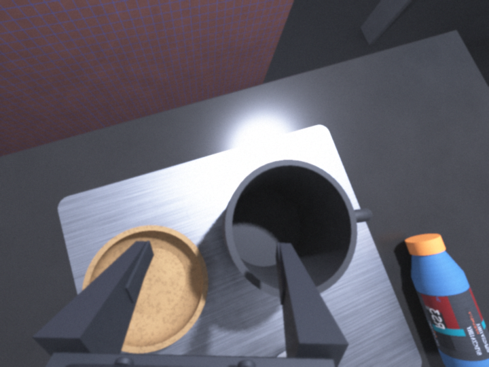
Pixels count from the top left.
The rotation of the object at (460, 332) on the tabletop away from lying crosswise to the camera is 74 deg.
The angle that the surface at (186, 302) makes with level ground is 35 deg.
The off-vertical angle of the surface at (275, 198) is 90 deg.
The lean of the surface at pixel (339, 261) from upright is 1 deg.
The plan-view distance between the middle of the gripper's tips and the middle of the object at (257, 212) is 0.052 m.
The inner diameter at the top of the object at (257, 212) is 0.079 m.
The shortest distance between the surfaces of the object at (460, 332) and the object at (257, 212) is 0.076 m.
